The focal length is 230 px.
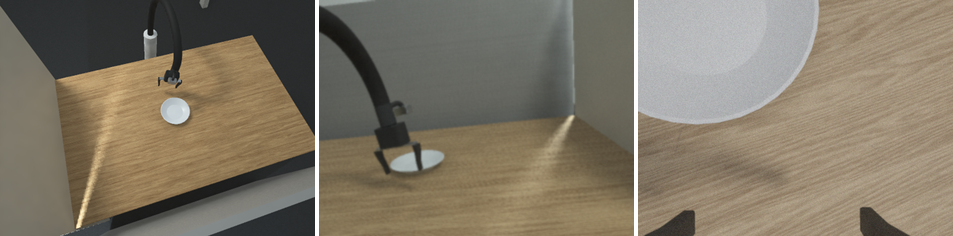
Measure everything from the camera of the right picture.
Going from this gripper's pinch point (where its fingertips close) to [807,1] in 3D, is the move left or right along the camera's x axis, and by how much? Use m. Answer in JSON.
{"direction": "right", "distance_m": 0.019}

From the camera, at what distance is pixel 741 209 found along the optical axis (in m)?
0.182

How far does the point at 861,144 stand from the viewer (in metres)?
0.199

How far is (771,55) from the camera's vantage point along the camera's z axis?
17.6 centimetres

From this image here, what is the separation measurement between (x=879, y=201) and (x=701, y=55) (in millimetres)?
188

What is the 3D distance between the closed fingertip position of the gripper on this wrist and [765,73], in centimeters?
10.0

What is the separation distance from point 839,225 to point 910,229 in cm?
6.7

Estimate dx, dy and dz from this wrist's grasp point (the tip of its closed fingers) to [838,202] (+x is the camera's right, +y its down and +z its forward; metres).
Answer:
(0.046, 0.012, 0.062)

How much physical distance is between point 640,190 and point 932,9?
0.933ft

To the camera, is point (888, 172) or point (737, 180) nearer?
point (737, 180)

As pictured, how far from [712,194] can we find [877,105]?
0.153 metres

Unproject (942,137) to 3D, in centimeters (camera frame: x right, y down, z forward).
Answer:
(13.4, 1.8, 21.2)

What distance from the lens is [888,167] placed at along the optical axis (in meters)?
0.203

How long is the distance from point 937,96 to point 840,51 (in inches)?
3.91

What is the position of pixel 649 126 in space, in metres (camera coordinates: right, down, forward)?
(-0.108, 0.006, 0.171)

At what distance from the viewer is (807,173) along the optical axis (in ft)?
0.627

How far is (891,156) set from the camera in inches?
8.02

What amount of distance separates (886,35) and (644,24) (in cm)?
19.1

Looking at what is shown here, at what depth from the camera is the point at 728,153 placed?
180 millimetres

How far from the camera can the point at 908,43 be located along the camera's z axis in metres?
0.206

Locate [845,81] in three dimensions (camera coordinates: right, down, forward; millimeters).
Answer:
(42, -31, 196)

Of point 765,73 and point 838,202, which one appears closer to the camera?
point 765,73

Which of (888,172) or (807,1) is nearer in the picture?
(807,1)

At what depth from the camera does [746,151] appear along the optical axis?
0.599ft
